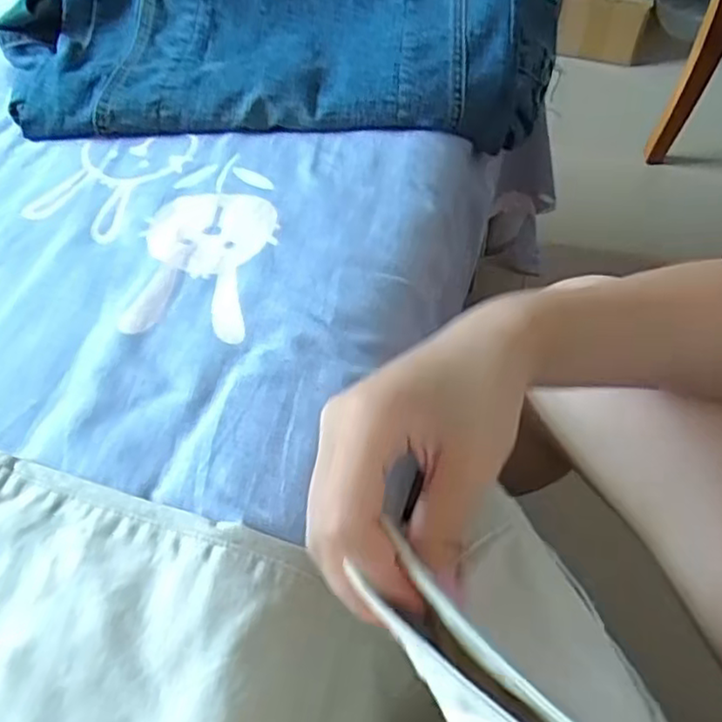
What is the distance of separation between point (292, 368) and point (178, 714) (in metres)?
0.166

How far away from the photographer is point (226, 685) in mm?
282

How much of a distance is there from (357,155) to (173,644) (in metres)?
0.332

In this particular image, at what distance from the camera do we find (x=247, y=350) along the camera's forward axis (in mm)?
378

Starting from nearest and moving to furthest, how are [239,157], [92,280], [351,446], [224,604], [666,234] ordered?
[351,446] → [224,604] → [92,280] → [239,157] → [666,234]

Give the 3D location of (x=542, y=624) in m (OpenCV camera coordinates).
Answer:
(0.066, 0.096, 0.259)

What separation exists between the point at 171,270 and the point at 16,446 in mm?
134

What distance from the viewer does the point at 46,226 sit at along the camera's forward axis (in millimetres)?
450

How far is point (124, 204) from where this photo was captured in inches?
17.97

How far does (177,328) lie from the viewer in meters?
0.391

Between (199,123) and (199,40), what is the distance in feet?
0.266

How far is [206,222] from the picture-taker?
0.444 m

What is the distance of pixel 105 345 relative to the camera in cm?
38.1

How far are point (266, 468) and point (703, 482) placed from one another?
0.232 meters

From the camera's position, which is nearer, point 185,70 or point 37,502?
point 37,502

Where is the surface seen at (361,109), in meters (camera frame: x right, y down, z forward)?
(0.000, -0.182, 0.489)

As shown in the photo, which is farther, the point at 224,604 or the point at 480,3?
the point at 480,3

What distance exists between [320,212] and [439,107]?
0.132m

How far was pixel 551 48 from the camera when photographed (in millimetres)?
584

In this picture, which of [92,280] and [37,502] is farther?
[92,280]

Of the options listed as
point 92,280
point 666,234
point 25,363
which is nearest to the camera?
point 25,363

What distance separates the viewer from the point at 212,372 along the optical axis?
0.371 meters

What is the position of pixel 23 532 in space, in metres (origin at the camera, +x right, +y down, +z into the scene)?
(-0.152, 0.077, 0.316)
